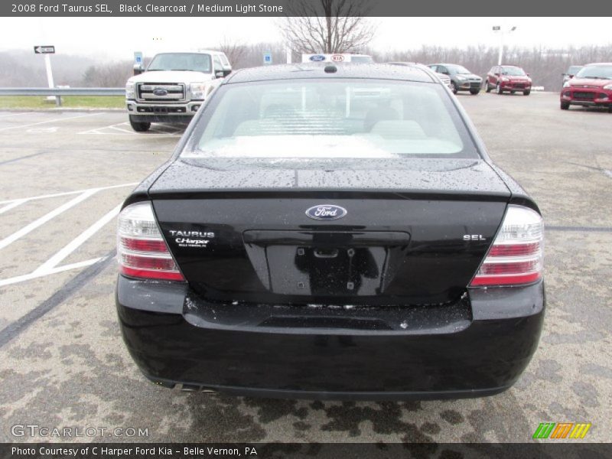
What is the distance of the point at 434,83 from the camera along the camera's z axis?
304cm

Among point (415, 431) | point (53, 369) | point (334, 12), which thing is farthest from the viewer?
point (334, 12)

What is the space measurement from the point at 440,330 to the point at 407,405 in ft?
2.60

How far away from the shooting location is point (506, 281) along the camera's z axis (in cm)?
192

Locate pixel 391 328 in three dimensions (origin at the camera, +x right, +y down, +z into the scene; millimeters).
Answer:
(317, 368, 1840)

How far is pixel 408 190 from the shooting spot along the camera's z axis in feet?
6.15

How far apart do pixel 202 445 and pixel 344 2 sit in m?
22.0

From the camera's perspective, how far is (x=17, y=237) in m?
4.76

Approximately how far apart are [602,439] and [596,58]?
87.6m

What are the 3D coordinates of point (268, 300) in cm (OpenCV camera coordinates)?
(-14, 27, 192)

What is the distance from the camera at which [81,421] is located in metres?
2.32

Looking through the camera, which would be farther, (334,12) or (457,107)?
(334,12)

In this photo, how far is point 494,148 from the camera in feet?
33.0

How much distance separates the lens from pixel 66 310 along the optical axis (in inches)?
132

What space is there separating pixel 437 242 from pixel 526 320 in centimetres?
46

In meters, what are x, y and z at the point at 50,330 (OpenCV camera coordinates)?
(-1.60, 0.63, 3.11)

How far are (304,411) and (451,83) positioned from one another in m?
27.9

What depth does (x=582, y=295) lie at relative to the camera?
3562 mm

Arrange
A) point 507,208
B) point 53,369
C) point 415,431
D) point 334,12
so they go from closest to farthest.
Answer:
point 507,208 < point 415,431 < point 53,369 < point 334,12

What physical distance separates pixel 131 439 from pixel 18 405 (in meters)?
0.66

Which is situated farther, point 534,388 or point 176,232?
point 534,388

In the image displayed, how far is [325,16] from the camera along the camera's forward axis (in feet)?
71.5

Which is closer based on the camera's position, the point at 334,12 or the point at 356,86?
the point at 356,86
